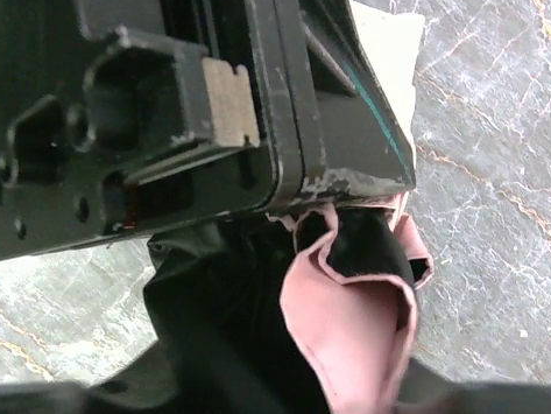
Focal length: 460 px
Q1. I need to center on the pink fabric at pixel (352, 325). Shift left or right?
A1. Right

